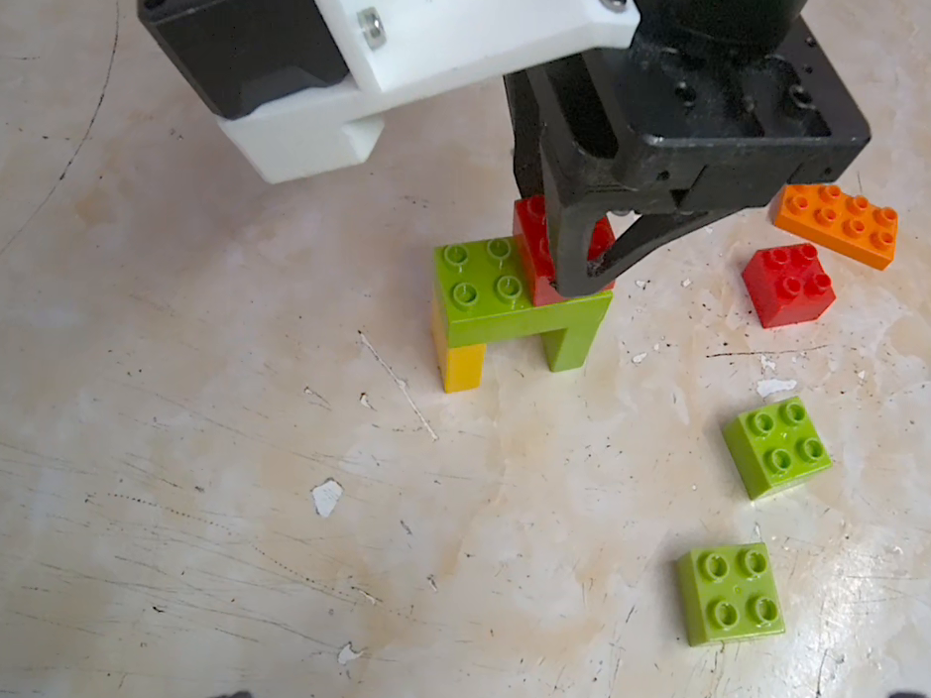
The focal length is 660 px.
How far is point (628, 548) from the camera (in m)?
0.270
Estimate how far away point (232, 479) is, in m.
0.257
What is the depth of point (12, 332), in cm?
26.8
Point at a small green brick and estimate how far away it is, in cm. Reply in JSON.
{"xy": [729, 596], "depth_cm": 24.9}
